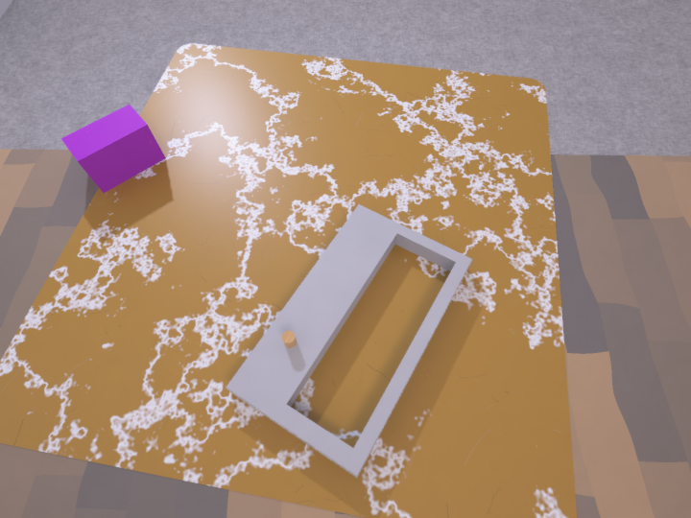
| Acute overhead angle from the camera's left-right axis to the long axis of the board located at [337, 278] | 59° |
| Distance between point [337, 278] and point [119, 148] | 19 centimeters |
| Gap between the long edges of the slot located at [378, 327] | 4 centimeters |
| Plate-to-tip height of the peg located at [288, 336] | 1 centimeter |
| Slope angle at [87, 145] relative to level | 0° |
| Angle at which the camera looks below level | 61° |
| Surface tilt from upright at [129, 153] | 0° |
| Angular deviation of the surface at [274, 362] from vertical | 90° |
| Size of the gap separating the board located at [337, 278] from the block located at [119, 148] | 17 centimeters |
